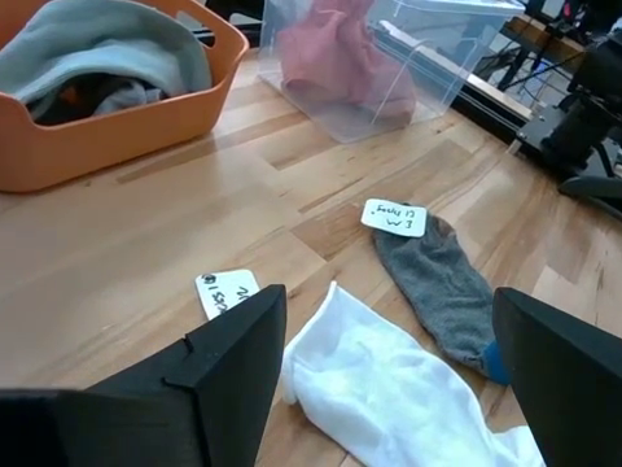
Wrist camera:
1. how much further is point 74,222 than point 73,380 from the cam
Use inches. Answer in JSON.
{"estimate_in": 2.5}
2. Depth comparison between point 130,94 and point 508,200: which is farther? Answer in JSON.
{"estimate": "point 508,200"}
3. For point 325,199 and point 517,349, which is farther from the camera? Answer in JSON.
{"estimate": "point 325,199"}
